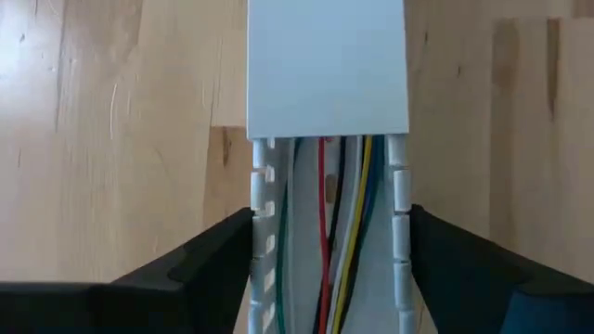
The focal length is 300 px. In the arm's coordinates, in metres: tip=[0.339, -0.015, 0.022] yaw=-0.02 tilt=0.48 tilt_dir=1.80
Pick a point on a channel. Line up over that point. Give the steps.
Channel: at (327, 231)
Going straight down, the gripper lands at: (328, 220)
Gap right in the picture: about 0.000 m
Gap up in the picture: about -0.004 m
Picture right, in the arm's axes = (cos(yaw), sin(yaw)) = (cos(-0.02), sin(-0.02)) = (1.000, -0.020)
Picture up, in the arm's axes = (-sin(yaw), cos(yaw)) = (0.020, 1.000)
Move = gap right * picture right + gap up * picture up = 0.000 * (1.000, -0.020) + (-0.004) * (0.020, 1.000) = (0.000, -0.004) m
Goal = tip + move = (0.339, -0.015) + (0.000, -0.004) = (0.339, -0.019) m
Length of the move = sqrt(0.000^2 + (-0.004)^2) = 0.004 m
Already lined up (within 0.02 m)? 0.004 < 0.02, so yes
